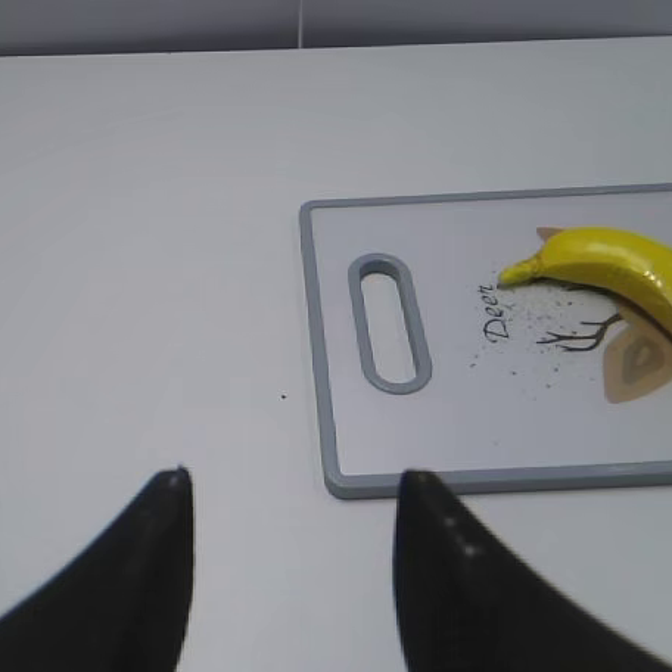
1. Where does the banana sit laterally compared with the fingertips?
a: left by 8.0 inches b: right by 8.0 inches
b: right by 8.0 inches
2. Along the gripper's pointing direction, would the banana lie beyond a 20 inches advance?
a: Yes b: No
b: No
3. left or right for the board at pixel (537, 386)
a: left b: right
b: right
